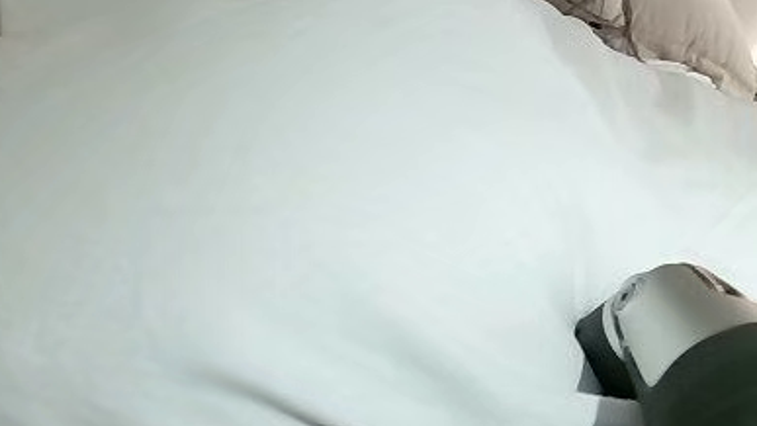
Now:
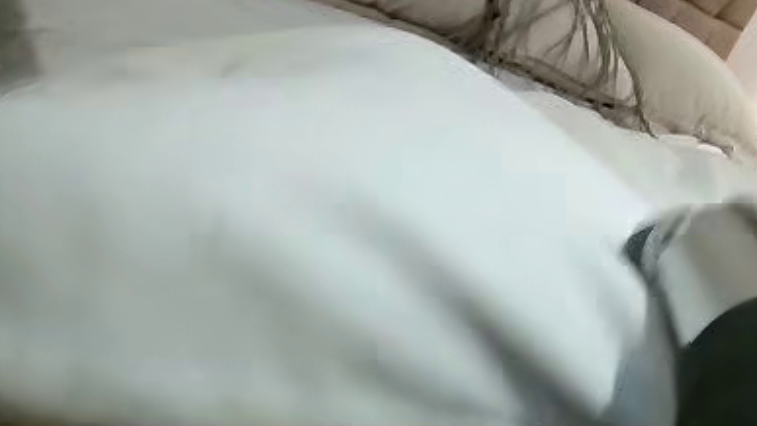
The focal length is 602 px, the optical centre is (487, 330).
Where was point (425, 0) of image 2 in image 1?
out of view
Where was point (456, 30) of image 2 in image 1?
out of view
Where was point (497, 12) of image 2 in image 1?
out of view
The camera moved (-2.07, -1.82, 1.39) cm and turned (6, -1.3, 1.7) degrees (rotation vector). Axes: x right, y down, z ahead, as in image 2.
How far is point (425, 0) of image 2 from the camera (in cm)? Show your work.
Match in image 1: out of view, so can't triangulate
Estimated depth ≈ 93.7 cm
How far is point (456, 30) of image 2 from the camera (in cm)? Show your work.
Match in image 1: out of view, so can't triangulate
Estimated depth ≈ 99.4 cm
